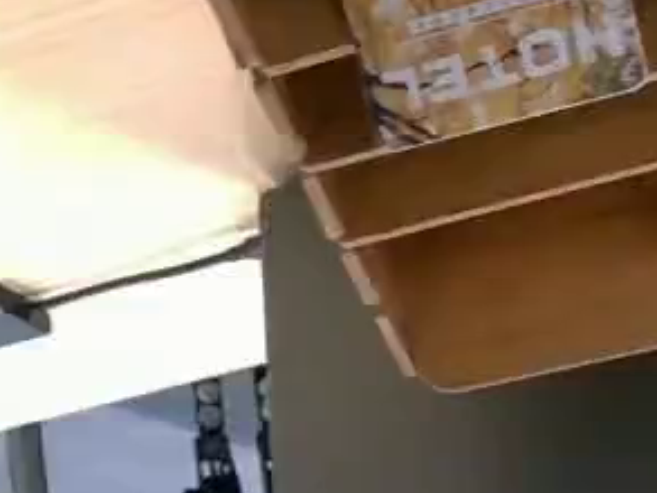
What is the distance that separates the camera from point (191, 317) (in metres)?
0.589

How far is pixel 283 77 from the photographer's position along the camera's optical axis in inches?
8.36

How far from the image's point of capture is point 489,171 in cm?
23.3

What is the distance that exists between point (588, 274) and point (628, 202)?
2.5 cm

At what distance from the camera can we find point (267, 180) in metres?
0.443

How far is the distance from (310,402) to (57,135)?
0.138m

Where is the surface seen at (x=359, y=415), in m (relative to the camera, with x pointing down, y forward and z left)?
(0.063, 0.358, -0.012)

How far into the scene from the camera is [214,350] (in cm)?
65.3

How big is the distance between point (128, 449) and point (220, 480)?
2.986 feet

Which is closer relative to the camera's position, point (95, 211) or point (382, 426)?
point (382, 426)

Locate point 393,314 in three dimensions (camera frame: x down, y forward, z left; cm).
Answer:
(1.9, 26.3, -1.8)

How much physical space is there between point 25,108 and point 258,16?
191 mm

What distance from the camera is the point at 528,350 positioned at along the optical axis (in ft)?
0.874

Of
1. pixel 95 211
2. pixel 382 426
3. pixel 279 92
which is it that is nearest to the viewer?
pixel 279 92

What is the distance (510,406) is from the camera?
336 millimetres

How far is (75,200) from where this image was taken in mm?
436

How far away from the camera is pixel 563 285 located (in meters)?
0.271

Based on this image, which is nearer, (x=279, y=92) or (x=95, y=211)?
(x=279, y=92)

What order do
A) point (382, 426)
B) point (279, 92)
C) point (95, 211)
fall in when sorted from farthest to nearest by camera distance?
point (95, 211)
point (382, 426)
point (279, 92)

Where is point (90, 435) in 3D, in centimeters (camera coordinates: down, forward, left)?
(62.8, 323.2, 77.2)

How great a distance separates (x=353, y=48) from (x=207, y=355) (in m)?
0.482

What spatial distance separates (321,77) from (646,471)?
17.5 centimetres
